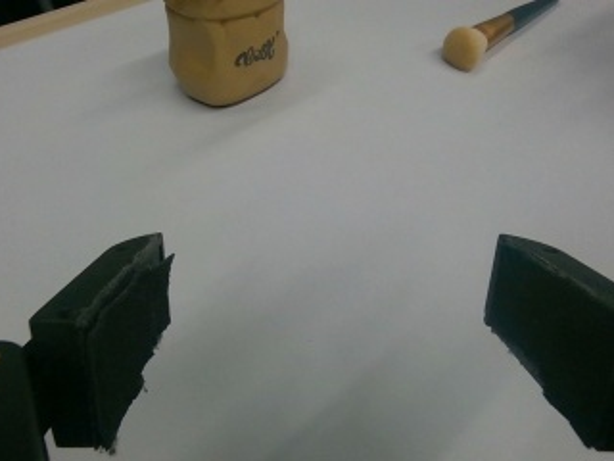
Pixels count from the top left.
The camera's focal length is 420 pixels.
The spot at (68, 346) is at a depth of 0.063 metres.
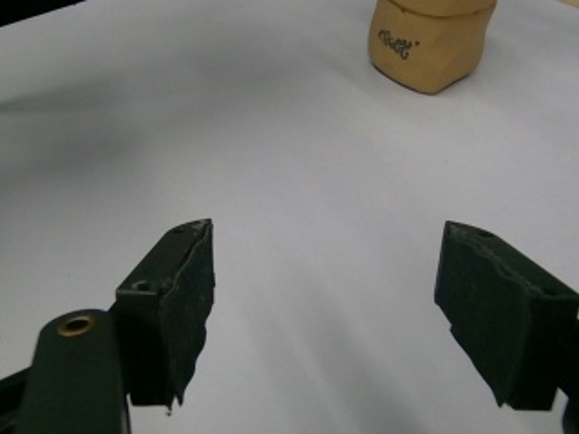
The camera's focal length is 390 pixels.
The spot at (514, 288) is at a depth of 0.074 metres.
